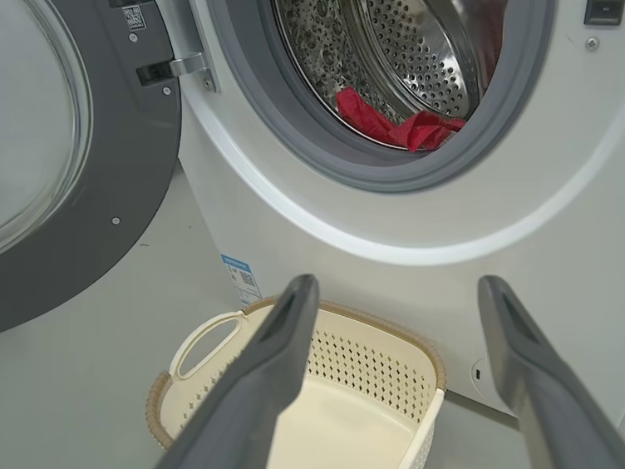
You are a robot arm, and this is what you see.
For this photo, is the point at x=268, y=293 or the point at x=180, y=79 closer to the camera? point at x=180, y=79
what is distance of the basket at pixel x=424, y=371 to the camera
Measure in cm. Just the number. 40.7
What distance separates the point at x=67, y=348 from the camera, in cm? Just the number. 71.6
